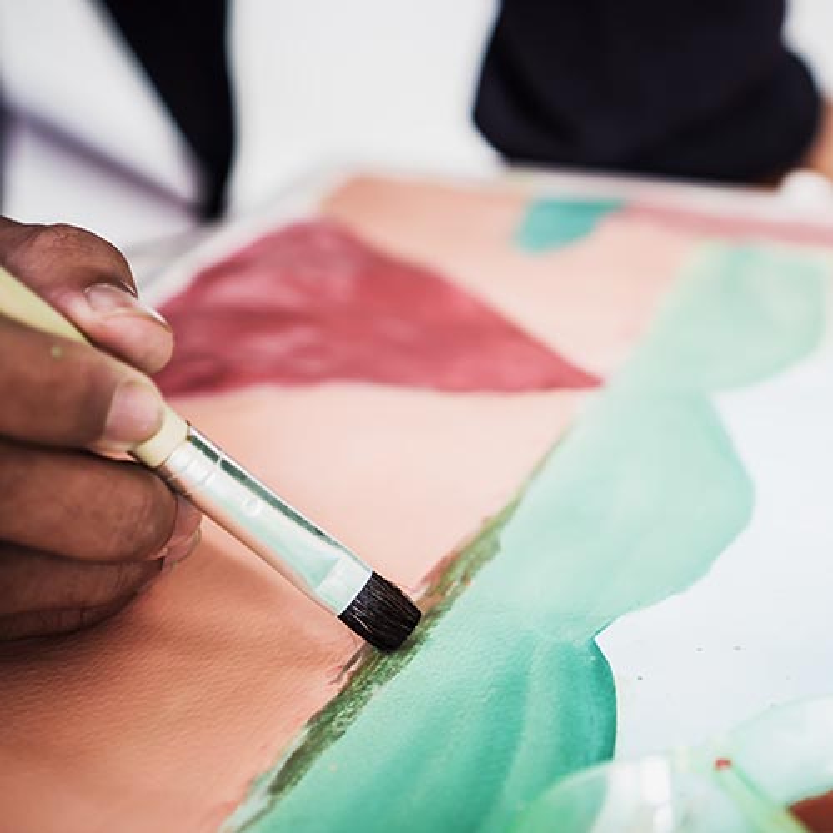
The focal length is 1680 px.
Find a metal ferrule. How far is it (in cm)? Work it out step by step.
Position in the image: (265, 523)
Opposite edges: (174, 452), (355, 595)
Size in pixels = √((355 − 174)² + (595 − 452)²) = 231 px
Actual size ≈ 3.7 cm
Depth = focal length × actual size ÷ size in pixels = 1680 × 3.7 ÷ 231 = 26.9 cm
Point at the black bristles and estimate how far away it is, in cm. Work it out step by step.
Position in the image: (382, 613)
Opposite edges: (357, 597), (409, 633)
Size in pixels = √((409 − 357)² + (633 − 597)²) = 63 px
Actual size ≈ 1.0 cm
Depth = focal length × actual size ÷ size in pixels = 1680 × 1.0 ÷ 63 = 26.7 cm
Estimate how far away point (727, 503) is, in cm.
30.6
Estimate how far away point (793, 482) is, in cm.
30.8
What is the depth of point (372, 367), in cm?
36.1
